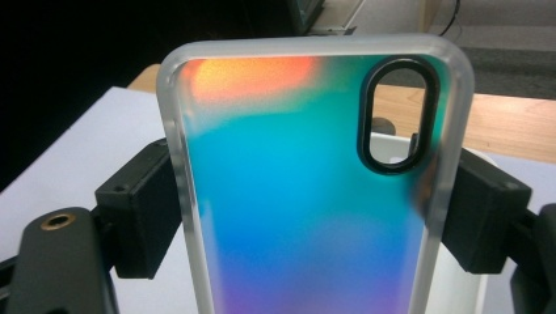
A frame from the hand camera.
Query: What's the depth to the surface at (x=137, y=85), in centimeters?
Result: Roughly 62.0 centimeters from the viewpoint.
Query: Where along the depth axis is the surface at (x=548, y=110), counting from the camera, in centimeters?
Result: 30.3 centimeters, roughly.
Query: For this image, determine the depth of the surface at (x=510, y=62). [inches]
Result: 45.3 inches, roughly.
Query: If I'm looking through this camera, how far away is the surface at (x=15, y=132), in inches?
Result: I'd say 38.0 inches.
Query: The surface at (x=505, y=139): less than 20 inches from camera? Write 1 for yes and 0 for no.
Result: 1
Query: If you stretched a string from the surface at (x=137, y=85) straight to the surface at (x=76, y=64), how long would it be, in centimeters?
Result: I'd say 70.7 centimeters.
